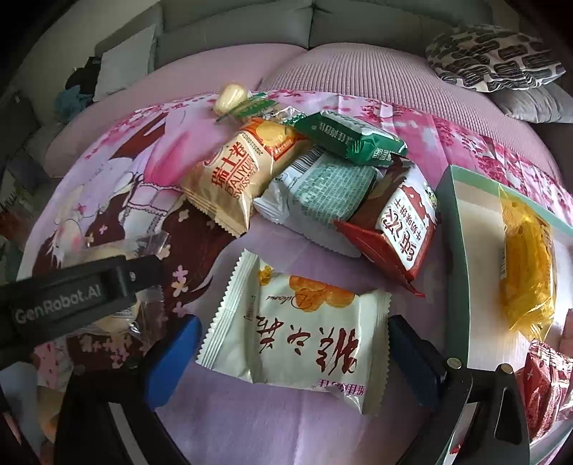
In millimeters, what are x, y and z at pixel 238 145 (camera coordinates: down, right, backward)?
(-68, -33, -124)

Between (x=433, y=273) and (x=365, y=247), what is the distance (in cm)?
6.2

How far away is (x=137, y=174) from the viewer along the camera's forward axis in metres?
0.179

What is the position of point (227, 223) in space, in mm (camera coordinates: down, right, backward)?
(-17, -37, -124)

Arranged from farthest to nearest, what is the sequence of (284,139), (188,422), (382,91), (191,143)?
1. (382,91)
2. (191,143)
3. (284,139)
4. (188,422)

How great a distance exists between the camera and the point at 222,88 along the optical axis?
20.6 centimetres

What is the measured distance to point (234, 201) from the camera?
0.401 feet

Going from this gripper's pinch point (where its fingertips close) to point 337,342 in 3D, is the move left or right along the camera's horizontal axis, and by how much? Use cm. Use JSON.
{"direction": "right", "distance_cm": 2.0}

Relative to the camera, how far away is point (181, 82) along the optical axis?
15.03 inches

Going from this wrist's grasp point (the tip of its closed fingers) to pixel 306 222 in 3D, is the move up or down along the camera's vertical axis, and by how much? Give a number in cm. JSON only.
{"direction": "up", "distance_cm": 5.4}

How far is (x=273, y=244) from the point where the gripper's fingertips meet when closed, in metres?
0.044

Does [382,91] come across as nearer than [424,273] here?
No

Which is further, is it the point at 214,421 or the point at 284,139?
the point at 284,139

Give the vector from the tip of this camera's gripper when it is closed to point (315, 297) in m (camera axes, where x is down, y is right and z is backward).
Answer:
(-0.016, 0.010, 0.030)

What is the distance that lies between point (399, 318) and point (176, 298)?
12.9 cm

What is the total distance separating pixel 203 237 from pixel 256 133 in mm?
79

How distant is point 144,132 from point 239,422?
1.135ft

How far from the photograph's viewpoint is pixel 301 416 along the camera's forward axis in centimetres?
8.9

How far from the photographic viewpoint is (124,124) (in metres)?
0.268

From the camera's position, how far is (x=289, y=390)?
0.317 ft

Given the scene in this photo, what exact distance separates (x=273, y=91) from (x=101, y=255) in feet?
0.964

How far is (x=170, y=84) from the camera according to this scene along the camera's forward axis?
1.291ft

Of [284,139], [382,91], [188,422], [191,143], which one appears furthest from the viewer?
[382,91]

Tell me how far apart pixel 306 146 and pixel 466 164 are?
0.176 m

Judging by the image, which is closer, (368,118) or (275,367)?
(275,367)

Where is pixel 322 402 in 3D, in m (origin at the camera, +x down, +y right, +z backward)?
(0.076, 0.016, -0.092)

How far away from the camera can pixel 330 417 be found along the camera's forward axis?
8.8 cm
